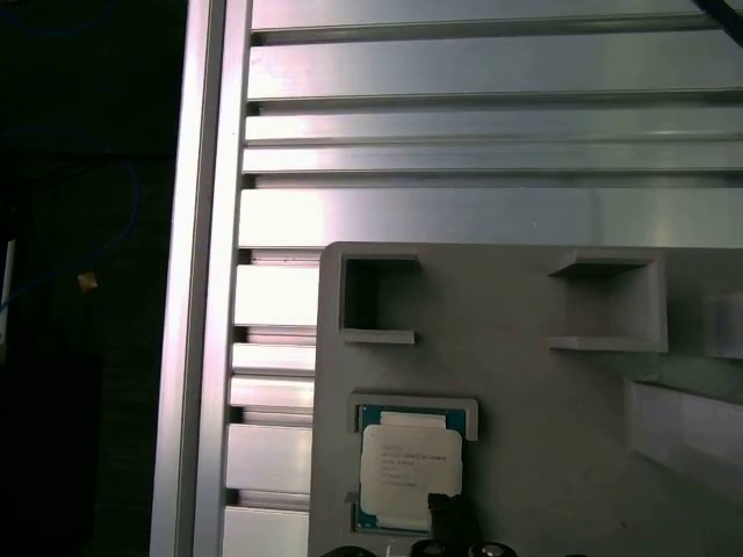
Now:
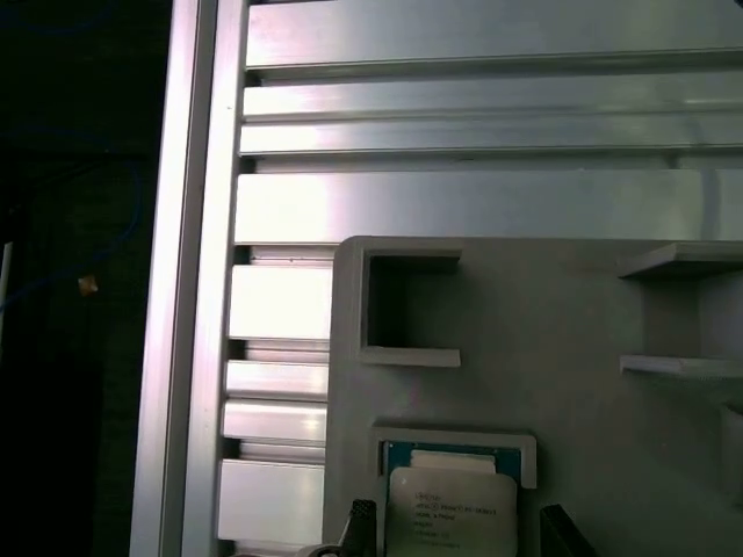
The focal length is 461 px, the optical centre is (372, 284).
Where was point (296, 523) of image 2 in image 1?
[289, 474]
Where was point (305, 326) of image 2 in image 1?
[297, 314]
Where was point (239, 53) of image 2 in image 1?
[242, 88]
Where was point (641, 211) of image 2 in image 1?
[568, 222]
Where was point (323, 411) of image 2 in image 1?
[311, 383]
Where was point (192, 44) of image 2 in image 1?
[202, 80]
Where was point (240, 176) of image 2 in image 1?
[243, 191]
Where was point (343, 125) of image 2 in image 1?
[328, 149]
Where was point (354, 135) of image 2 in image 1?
[338, 157]
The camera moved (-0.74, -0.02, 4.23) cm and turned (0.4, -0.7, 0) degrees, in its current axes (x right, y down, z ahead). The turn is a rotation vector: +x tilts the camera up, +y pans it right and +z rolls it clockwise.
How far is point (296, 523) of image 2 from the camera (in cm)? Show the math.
In image 1: (289, 474)
Lens distortion: small
With the camera's turn undone = (289, 474) rotated by (-0.4, 0.7, 0) degrees = (295, 477)
Parallax in y = 477 - 523 = -46 px
Pixels from centre = 477 - 284 = 193 px
Depth = (focal length * move down - pixels from centre * move ahead) / parallax = (461 * (-0.02) - 193 * 4.23) / (-46) = (-9.22 - 816.39) / (-46) = -825.61 / (-46) = 17.9 cm
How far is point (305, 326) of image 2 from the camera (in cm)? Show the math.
In image 1: (297, 314)
Lens distortion: small
With the camera's turn undone = (297, 314) rotated by (-0.4, 0.7, 0) degrees = (303, 317)
Parallax in y = 317 - 326 = -9 px, too small to triangulate
Estimated depth ~ 18.6 cm
